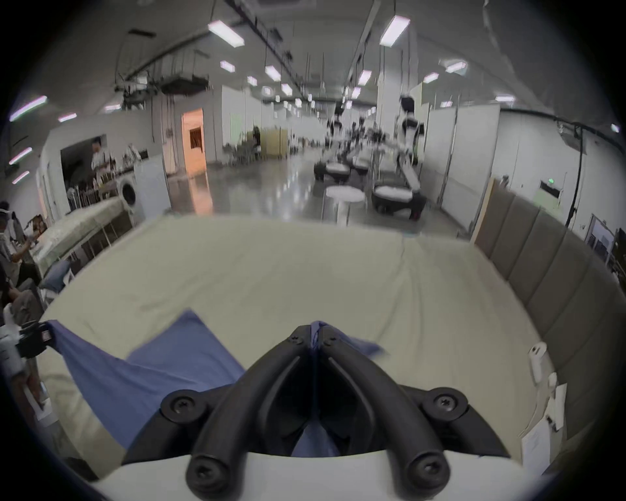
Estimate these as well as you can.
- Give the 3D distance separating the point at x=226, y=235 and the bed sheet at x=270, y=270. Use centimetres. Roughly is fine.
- 32 centimetres
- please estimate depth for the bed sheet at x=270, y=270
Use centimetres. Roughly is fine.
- 56 centimetres
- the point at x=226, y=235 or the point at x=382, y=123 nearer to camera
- The point at x=226, y=235
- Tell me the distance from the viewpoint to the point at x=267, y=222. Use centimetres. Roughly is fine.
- 85 centimetres
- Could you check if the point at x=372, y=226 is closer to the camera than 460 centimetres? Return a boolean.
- True
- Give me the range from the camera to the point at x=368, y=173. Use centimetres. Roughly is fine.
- 448 centimetres
